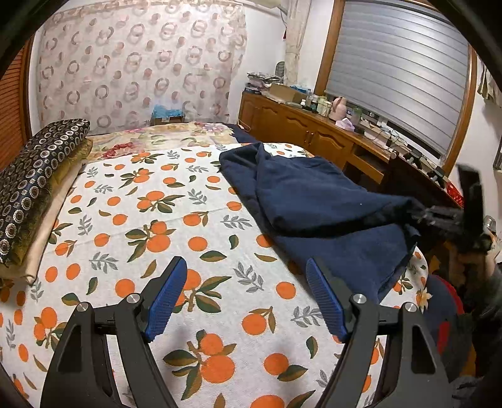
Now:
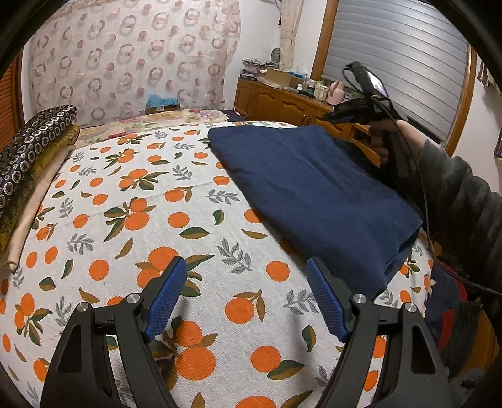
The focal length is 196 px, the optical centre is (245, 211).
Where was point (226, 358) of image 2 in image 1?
[243, 364]
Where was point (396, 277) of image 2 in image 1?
[389, 294]
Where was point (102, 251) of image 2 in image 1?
[127, 271]
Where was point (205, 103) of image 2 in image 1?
[210, 115]
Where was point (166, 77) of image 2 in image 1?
[172, 88]
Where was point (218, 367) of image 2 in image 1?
[237, 371]
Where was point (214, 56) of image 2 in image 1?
[220, 69]
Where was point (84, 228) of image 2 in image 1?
[106, 247]
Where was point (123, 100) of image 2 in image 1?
[128, 109]
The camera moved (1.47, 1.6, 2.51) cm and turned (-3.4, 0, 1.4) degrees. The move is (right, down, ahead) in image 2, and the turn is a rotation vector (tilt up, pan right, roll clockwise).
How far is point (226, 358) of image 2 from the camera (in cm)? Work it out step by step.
Same point in image 1: (243, 364)
Lens distortion: too large to triangulate
Estimated depth ≈ 10.7 cm
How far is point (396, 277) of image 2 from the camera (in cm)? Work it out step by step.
Same point in image 1: (389, 294)
Lens distortion: too large to triangulate
Estimated depth ≈ 18.2 cm
